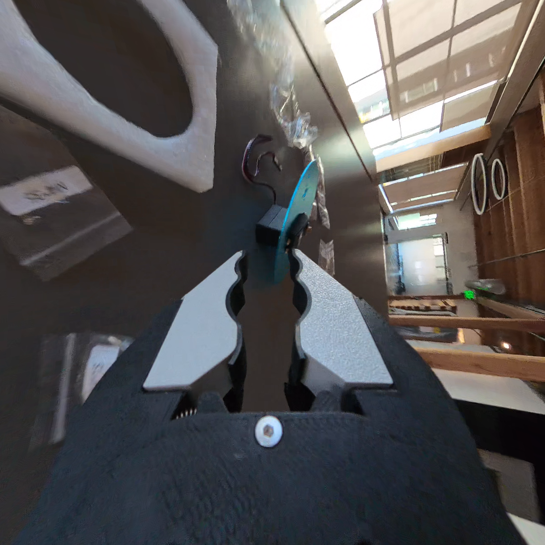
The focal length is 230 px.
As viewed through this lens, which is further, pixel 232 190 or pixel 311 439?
pixel 232 190

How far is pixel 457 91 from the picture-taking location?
4086 millimetres

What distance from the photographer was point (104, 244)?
11.0 centimetres

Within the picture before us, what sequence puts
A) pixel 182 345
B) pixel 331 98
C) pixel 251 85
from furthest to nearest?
1. pixel 331 98
2. pixel 251 85
3. pixel 182 345

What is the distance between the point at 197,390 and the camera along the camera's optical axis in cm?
6.4

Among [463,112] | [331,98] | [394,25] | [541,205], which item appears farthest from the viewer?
[463,112]

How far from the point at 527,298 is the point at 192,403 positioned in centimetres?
695.5

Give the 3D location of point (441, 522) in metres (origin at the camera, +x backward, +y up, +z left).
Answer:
(-0.039, -0.042, -0.029)

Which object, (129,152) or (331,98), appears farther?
(331,98)

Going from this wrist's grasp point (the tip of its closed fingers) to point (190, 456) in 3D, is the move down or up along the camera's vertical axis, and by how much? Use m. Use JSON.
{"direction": "down", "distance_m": 0.050}

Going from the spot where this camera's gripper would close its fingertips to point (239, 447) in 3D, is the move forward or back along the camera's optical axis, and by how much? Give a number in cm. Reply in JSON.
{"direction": "back", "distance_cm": 10.5}

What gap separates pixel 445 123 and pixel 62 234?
6.916 metres

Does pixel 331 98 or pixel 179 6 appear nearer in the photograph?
pixel 179 6

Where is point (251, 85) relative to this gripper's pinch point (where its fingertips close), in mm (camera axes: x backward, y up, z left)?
(-76, 174, 20)

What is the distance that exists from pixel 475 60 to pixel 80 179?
573.5cm

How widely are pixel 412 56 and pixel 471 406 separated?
5.920 metres

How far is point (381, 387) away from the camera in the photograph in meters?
0.063

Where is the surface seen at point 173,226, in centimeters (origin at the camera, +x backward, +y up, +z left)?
(-14.4, 2.9, 6.2)

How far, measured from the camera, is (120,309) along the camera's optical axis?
4.49 inches

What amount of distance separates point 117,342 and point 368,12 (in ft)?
15.260

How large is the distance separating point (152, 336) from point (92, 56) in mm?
141

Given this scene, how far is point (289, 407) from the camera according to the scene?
235 mm

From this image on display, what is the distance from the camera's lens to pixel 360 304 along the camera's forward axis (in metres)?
0.091

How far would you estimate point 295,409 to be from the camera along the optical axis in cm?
23.0

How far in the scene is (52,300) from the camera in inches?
3.68

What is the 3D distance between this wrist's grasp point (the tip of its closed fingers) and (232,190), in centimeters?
7.7

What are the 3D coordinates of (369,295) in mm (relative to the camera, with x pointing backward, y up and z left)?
(-596, -61, -253)
